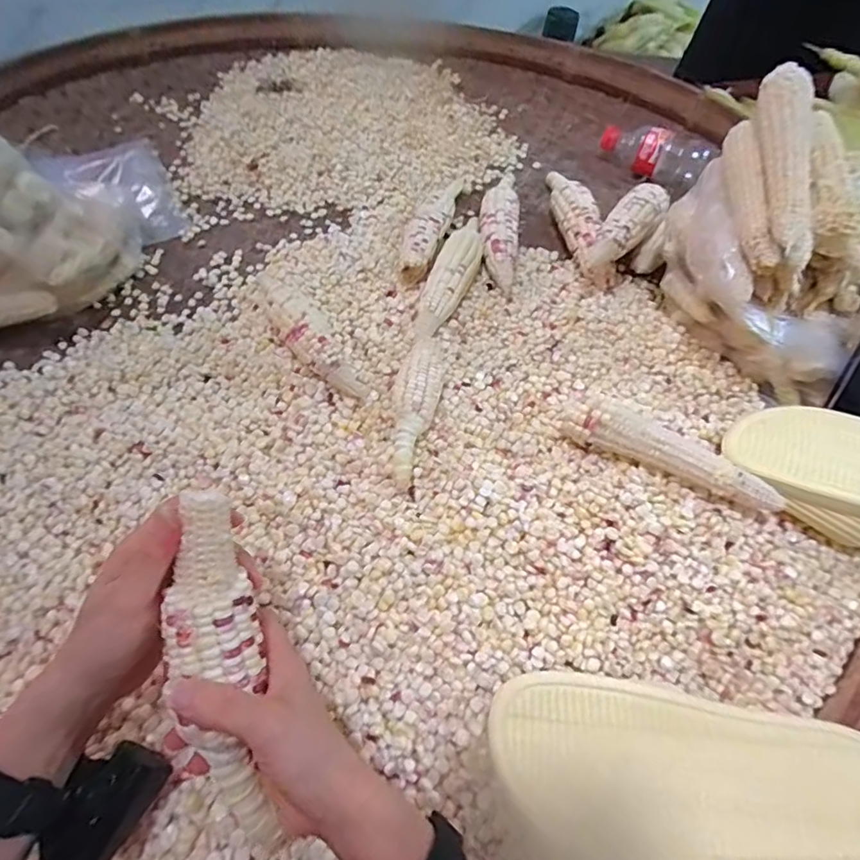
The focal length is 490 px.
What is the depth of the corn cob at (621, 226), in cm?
58.4
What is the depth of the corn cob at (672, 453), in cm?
42.3
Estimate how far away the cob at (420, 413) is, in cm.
45.6
